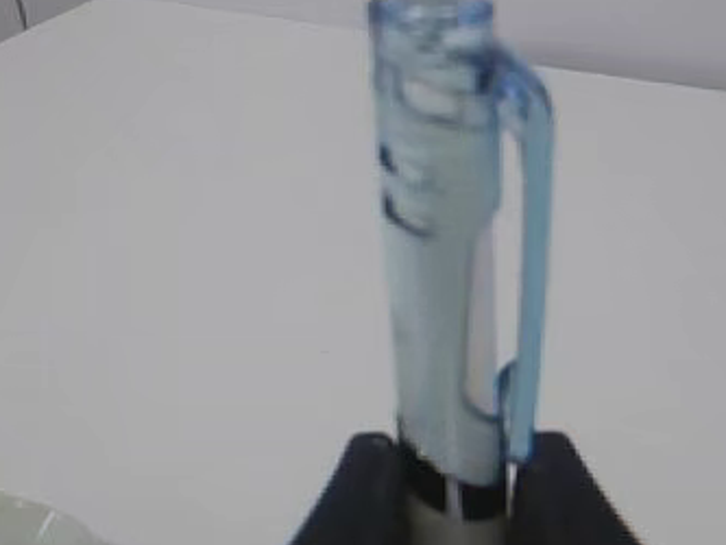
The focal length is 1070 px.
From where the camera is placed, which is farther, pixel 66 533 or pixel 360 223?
pixel 360 223

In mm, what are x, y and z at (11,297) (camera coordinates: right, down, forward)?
(-195, 14, 623)

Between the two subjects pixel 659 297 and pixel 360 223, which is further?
pixel 360 223

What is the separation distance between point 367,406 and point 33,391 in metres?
0.166

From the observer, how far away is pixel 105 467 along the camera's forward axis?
497mm

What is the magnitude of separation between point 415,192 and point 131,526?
15.76 inches

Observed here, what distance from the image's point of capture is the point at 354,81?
0.855 m

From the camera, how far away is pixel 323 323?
579 millimetres

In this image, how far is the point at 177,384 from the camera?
0.544 meters

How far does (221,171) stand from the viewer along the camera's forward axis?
0.738 m

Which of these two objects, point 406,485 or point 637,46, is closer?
point 406,485

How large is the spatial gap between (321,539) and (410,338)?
2.0 cm

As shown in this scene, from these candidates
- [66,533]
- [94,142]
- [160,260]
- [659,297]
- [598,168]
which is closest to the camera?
[66,533]

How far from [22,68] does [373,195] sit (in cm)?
39.3

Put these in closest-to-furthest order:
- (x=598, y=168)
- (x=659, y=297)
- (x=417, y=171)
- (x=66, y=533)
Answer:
1. (x=417, y=171)
2. (x=66, y=533)
3. (x=659, y=297)
4. (x=598, y=168)

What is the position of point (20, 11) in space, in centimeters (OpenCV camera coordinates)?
(-34.8, -26.7, 113.0)

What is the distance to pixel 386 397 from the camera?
20.59 inches

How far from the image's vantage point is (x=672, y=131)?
2.470 ft

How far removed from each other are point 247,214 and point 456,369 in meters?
0.589

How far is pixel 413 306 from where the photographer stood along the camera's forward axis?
99mm

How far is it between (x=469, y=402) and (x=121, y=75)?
0.840 meters

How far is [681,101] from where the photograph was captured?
2.610 feet

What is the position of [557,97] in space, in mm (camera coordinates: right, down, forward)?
(151, -137, 820)
